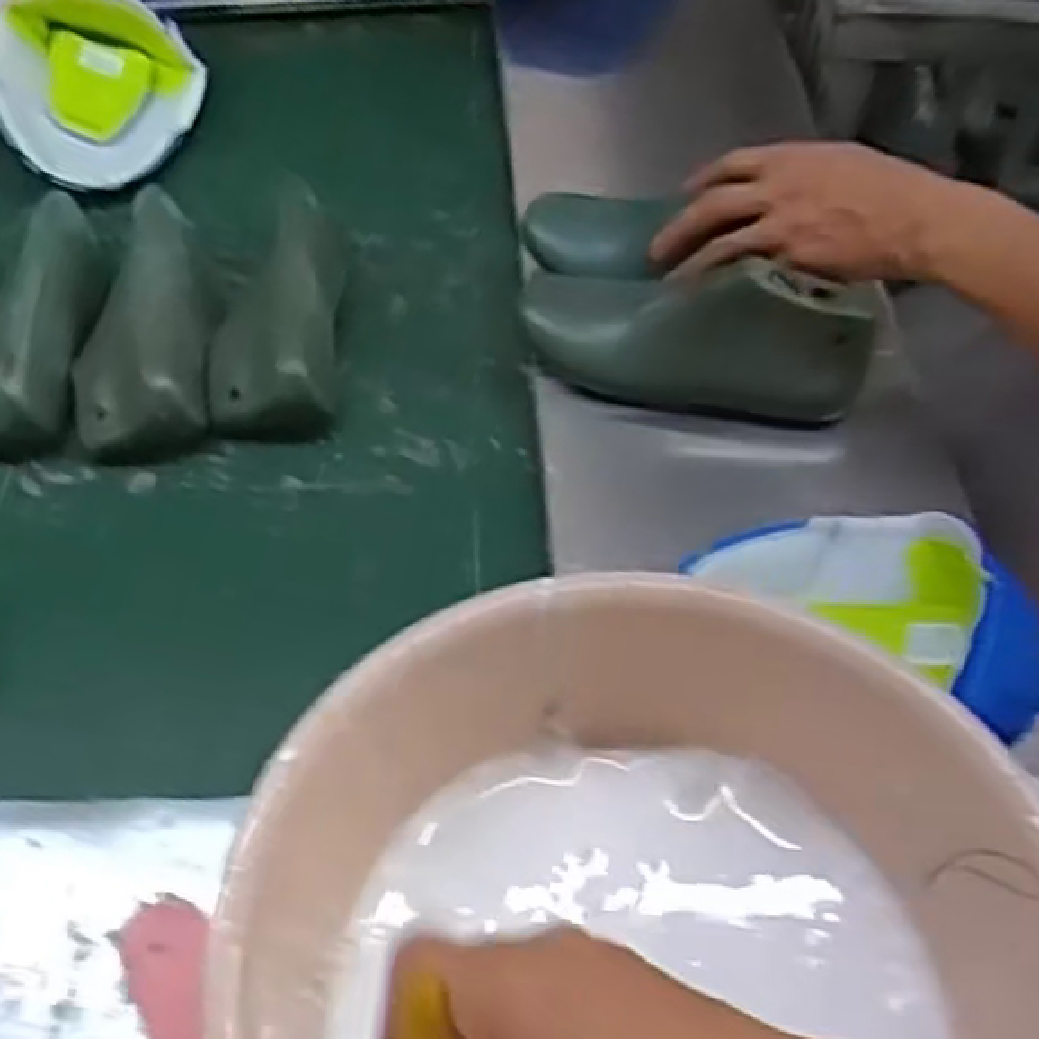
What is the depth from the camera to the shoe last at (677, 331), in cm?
69.9
